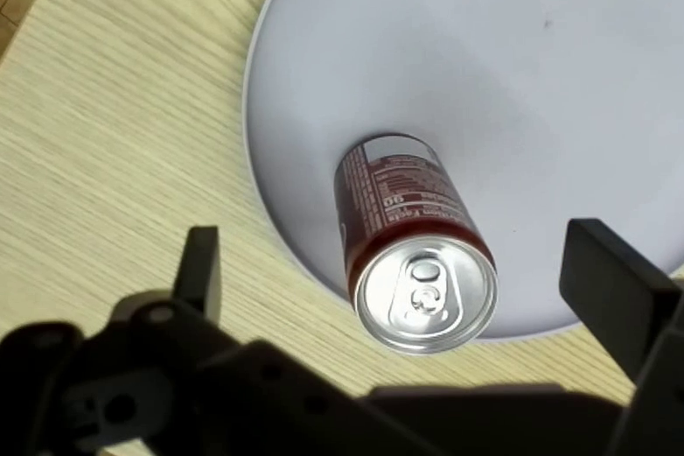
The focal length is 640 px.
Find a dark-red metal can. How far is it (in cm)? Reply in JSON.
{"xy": [414, 235], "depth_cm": 23.1}
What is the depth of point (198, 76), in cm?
31.6
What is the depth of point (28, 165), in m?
0.334
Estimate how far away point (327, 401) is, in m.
0.082
